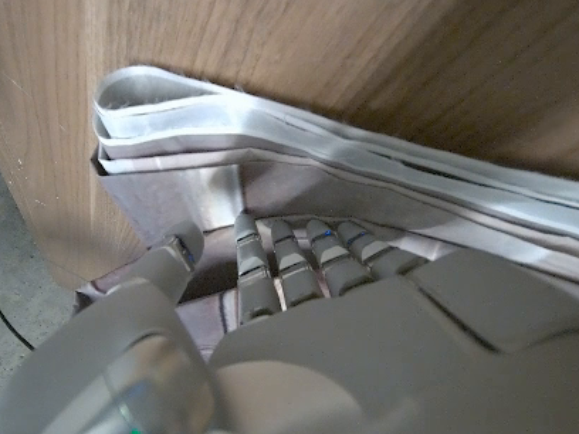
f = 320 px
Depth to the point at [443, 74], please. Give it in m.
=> about 0.113m
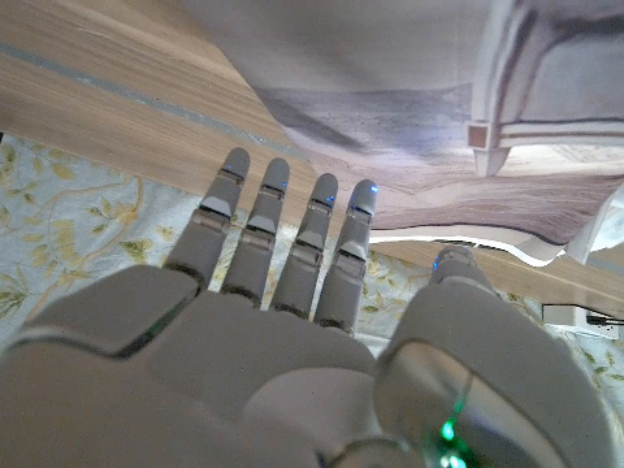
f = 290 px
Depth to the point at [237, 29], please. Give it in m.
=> about 0.188m
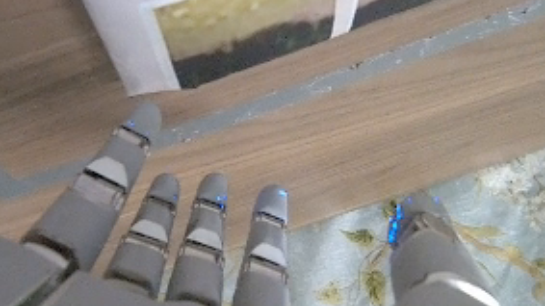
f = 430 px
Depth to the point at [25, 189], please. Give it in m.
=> about 0.268m
